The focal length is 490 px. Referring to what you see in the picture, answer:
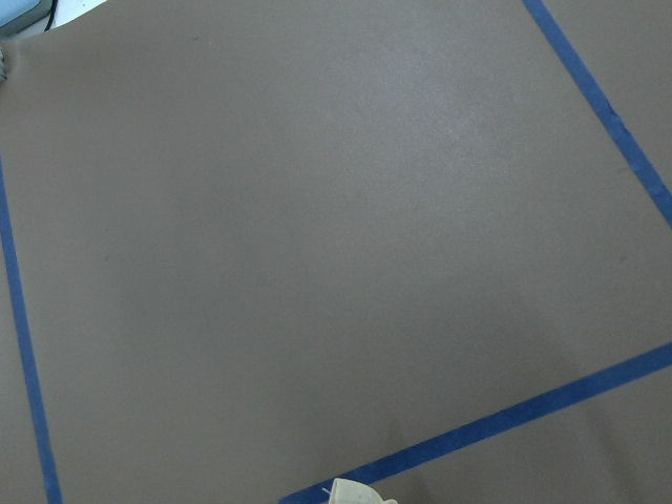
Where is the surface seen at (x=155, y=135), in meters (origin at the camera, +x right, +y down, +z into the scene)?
(-0.132, -0.083, 0.352)

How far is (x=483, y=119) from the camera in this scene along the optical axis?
0.30 metres

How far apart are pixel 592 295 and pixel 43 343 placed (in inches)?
13.62

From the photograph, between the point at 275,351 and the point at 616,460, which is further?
the point at 275,351

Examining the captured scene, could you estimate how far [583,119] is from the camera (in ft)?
0.93

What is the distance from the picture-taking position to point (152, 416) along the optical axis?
0.30 m

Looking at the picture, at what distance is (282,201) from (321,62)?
0.10 metres

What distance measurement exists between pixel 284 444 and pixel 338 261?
11.0cm

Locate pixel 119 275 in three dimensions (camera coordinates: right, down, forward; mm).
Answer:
(-148, 17, 330)

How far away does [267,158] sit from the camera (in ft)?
1.07

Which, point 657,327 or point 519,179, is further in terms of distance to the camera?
point 519,179

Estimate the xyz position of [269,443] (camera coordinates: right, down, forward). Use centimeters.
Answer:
(-3.9, 11.1, 27.9)

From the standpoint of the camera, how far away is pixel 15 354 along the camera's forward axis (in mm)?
334

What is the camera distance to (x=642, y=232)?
26.0cm

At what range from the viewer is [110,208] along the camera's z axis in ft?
1.13

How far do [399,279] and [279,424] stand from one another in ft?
0.36

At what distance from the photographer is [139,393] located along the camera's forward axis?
305 mm

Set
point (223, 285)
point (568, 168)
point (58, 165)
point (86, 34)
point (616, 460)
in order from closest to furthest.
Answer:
point (616, 460)
point (568, 168)
point (223, 285)
point (58, 165)
point (86, 34)

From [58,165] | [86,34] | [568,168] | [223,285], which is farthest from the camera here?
[86,34]

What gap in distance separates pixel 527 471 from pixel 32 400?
309 millimetres

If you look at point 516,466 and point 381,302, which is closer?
point 516,466

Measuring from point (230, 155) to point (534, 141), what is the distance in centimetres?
19.6

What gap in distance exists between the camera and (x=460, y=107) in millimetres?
302
